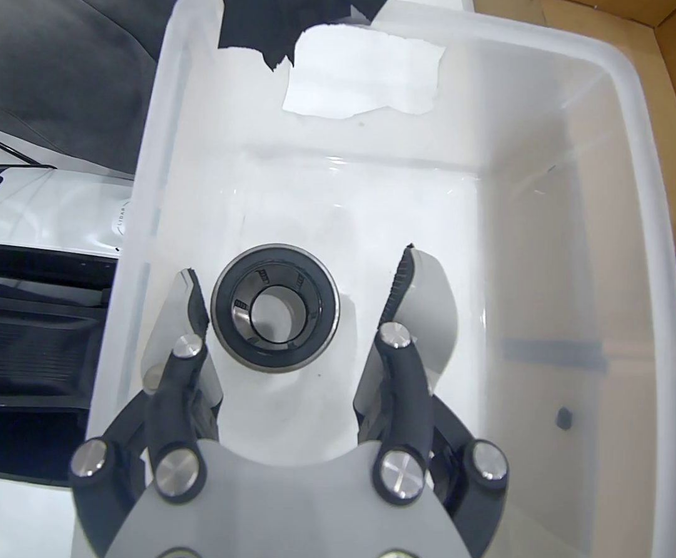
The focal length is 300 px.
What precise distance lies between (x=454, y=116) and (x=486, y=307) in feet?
0.39

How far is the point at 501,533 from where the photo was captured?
0.17 m

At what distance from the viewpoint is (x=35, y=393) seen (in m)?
0.40

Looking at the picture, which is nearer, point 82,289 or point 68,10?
point 68,10

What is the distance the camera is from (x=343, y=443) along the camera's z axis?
0.590 ft

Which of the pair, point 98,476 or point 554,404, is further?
point 554,404

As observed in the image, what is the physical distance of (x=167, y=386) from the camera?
7.3 centimetres

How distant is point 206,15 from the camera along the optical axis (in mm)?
107

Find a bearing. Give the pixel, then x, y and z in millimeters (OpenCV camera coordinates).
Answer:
[321,307], at (-8, 12, 122)

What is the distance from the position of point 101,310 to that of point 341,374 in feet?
1.59

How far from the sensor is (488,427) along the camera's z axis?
19.1cm

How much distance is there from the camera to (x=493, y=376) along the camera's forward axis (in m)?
0.19

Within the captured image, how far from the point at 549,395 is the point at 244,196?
0.672 feet

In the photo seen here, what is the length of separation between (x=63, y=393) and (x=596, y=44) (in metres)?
0.68

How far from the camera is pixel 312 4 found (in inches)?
4.28

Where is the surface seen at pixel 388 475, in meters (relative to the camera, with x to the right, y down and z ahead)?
(0.009, 0.037, 0.058)

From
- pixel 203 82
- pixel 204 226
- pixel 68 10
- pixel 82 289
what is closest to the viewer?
pixel 203 82

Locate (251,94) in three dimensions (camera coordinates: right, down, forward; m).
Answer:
(-0.047, -0.100, 0.151)

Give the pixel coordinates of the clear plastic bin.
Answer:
(632, 211)
